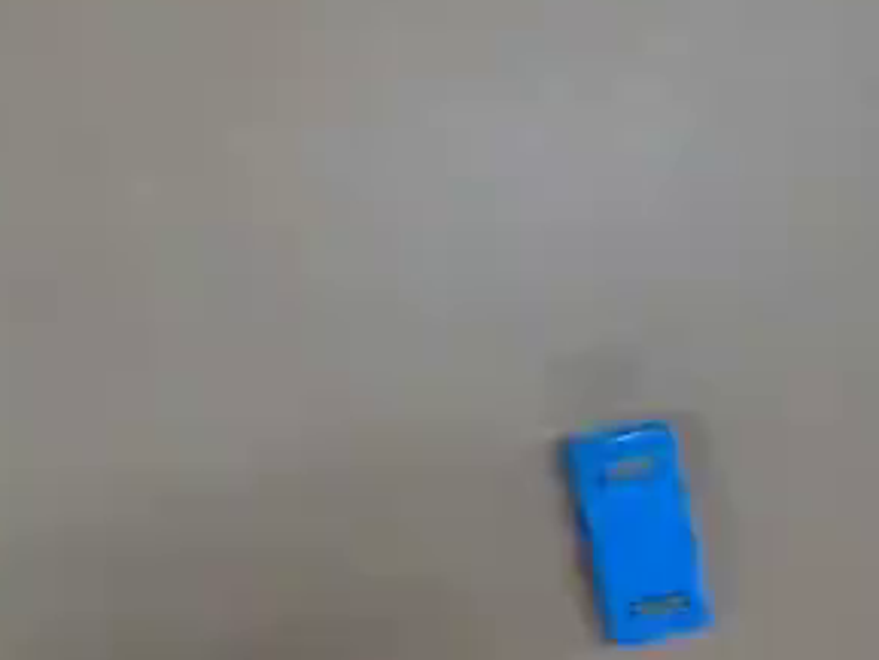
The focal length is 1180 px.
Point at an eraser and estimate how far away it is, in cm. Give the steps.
Position in the image: (634, 533)
Edges: (613, 422), (661, 642)
Apparent size = √((661 - 613)² + (642 - 422)²) = 225 px
True size ≈ 11.7 cm
Distance from the camera = focal length × true size / apparent size = 1180 × 11.7 / 225 = 61.4 cm
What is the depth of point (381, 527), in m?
0.625
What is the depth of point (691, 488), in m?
0.627
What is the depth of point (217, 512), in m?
0.623
